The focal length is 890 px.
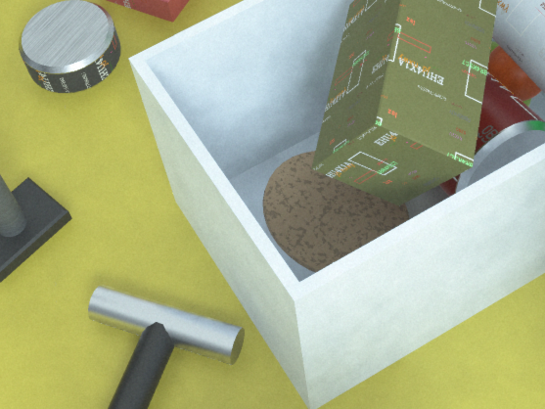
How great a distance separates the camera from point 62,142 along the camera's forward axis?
74.2cm

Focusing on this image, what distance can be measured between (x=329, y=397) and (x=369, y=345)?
57 millimetres

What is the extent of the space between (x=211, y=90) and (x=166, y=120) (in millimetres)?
77

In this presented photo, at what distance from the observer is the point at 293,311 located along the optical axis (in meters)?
0.48

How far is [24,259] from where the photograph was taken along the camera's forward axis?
2.232ft

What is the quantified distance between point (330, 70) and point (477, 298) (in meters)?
0.20

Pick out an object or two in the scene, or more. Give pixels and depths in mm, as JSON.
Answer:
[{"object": "box", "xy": [409, 79], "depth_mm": 487}, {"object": "can", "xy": [69, 46], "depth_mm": 752}, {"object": "hammer", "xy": [153, 352], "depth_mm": 607}]

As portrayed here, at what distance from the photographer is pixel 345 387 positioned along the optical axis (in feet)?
1.98

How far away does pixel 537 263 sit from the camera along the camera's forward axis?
61.9cm

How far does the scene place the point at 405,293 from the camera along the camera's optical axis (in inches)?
20.92

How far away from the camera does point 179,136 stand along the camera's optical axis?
0.53m

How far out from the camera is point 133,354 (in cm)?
61.2

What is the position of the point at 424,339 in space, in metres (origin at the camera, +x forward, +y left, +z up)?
(0.612, -0.102, -0.091)

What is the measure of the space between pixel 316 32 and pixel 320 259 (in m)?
0.16

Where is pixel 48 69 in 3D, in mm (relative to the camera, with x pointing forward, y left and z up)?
(743, 189, 113)
